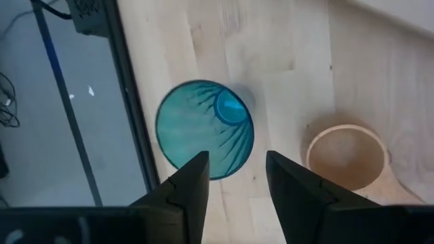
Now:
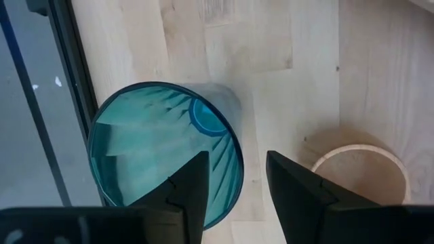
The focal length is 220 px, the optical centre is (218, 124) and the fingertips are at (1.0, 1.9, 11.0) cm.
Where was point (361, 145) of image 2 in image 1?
[347, 125]
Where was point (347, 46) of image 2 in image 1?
[338, 50]
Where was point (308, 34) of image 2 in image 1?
[306, 42]
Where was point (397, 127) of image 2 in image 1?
[382, 113]
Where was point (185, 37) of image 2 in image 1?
[209, 49]
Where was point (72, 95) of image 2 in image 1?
[123, 98]
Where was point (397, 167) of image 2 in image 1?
[376, 142]
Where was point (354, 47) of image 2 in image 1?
[344, 50]
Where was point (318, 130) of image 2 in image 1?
[317, 117]
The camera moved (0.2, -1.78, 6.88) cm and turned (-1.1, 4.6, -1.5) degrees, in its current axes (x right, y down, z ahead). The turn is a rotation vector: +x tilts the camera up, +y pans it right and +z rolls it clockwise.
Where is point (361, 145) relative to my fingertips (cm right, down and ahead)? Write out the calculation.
Same point in image 1: (347, 125)
Lens distortion: small
Without the rotation = (347, 125) rotated by (1.1, -4.6, 1.5) degrees = (324, 124)
Parallax in x = 324 − 361 = -37 px
Pixels from centre = 324 − 218 = 106 px
Depth = (focal length × move right − pixels from centre × move ahead) ÷ parallax = (220 × 0.2 − 106 × 6.88) ÷ (-37) = (44 − 729.28) ÷ (-37) = -685.28 ÷ (-37) = 18.5 cm
Right of the camera = (x − centre x) × depth ÷ focal length = (361 − 218) × 18.5 ÷ 220 = 12.0 cm
Down from the camera = (y − centre y) × depth ÷ focal length = (145 − 124) × 18.5 ÷ 220 = 1.8 cm
Offset = (right, down, depth) − fingertips = (12.0, 1.8, 18.5) − (1.0, 1.9, 11.0) = (11.0, -0.1, 7.5) cm
Would closing now pinch that exact spot? no
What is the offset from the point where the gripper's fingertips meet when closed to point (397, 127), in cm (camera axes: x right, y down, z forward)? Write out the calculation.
Same point in image 1: (382, 113)
Lens distortion: small
Without the rotation = (382, 113) rotated by (1.1, -4.6, 1.5) degrees = (356, 113)
Parallax in x = 356 − 397 = -41 px
Pixels from centre = 356 − 218 = 138 px
Depth = (focal length × move right − pixels from centre × move ahead) ÷ parallax = (220 × 0.2 − 138 × 6.88) ÷ (-41) = (44 − 949.44) ÷ (-41) = -905.44 ÷ (-41) = 22.1 cm
Right of the camera ≈ 18.1 cm
Down from the camera ≈ 0.4 cm
Offset = (right, down, depth) − fingertips = (18.1, 0.4, 22.1) − (1.0, 1.9, 11.0) = (17.1, -1.5, 11.1) cm
Would closing now pinch that exact spot? no
